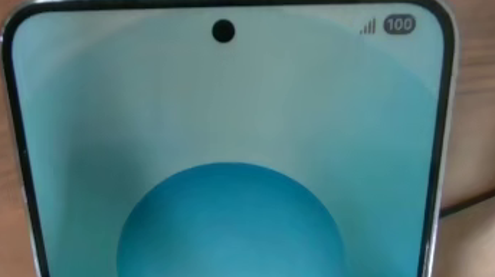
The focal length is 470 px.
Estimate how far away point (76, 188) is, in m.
0.080
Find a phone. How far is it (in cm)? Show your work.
Location: (229, 114)
Edges: (29, 218), (436, 214)
Apparent span = √((436 − 29)² + (218 − 214)²) = 407 px
Physical span ≈ 7.1 cm
Depth = focal length × physical span ÷ apparent span = 470 × 7.1 ÷ 407 = 8.2 cm
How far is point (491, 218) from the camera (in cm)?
37.8
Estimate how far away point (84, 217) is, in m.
0.082
